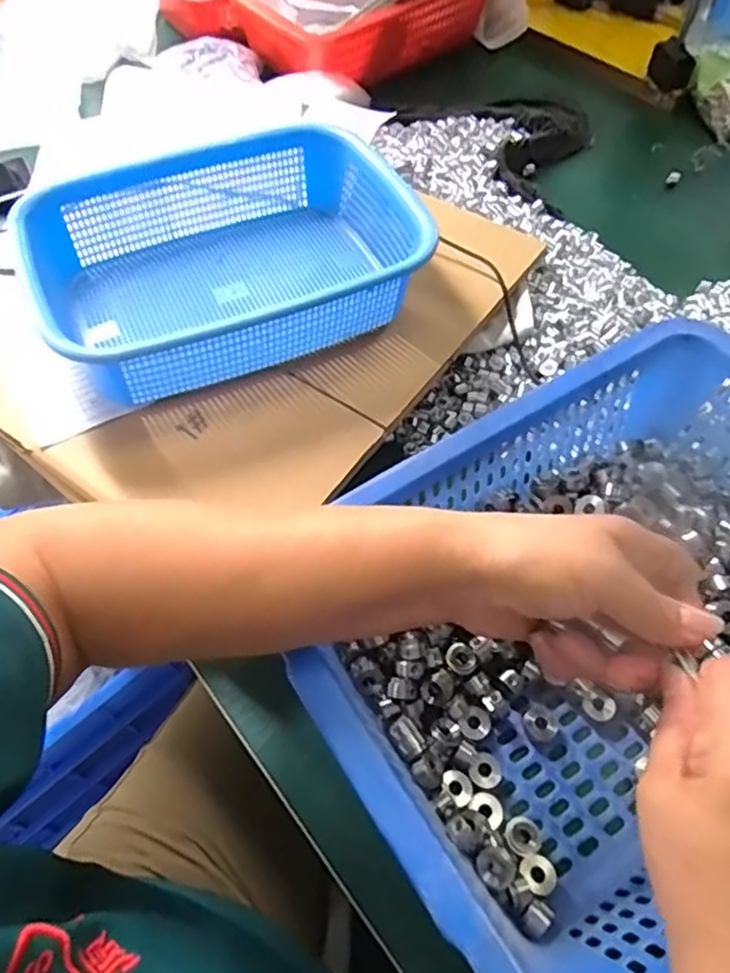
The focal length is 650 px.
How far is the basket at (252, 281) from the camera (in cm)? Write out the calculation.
Edges: (37, 320), (425, 207)
Real span ≈ 31.0 cm
Span in pixels = √((425 − 37)² + (320 − 207)²) = 404 px
Depth = focal length × real span ÷ span in pixels = 650 × 31.0 ÷ 404 = 49.9 cm
